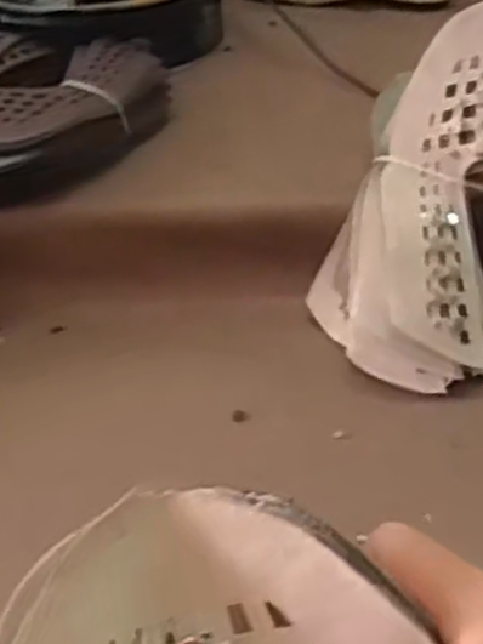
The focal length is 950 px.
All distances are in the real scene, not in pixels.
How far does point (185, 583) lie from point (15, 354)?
0.483 metres

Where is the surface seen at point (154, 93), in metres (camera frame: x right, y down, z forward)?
(-0.073, -0.192, 0.821)

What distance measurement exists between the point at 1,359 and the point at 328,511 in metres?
0.278

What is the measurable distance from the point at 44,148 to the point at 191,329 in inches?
6.86

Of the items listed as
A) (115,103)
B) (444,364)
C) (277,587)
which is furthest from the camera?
(115,103)

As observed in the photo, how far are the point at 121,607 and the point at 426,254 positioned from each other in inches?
17.55

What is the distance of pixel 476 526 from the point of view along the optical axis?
1.849ft

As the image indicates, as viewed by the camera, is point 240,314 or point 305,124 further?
point 305,124

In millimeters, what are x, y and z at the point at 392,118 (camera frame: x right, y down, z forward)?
(109, -147, 693)

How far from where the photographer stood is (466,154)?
2.194ft

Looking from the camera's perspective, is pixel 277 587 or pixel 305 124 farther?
pixel 305 124

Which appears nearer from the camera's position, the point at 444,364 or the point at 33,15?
the point at 444,364

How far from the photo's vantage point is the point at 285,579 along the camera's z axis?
25.4 centimetres

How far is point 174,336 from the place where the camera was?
72.4 centimetres

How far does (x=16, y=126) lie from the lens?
2.370 feet

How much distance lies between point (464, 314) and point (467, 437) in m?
0.087

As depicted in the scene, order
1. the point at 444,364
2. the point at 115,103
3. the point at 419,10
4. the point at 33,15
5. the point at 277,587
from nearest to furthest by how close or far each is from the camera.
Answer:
the point at 277,587
the point at 444,364
the point at 115,103
the point at 33,15
the point at 419,10

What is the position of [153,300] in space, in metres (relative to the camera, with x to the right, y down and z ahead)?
(-0.068, -0.016, 0.744)

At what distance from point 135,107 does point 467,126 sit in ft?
0.926

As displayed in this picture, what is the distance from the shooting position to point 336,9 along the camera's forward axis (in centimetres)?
105.2

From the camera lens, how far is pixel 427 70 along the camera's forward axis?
683 mm

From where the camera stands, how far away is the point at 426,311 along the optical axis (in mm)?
635

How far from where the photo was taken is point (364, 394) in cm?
66.1
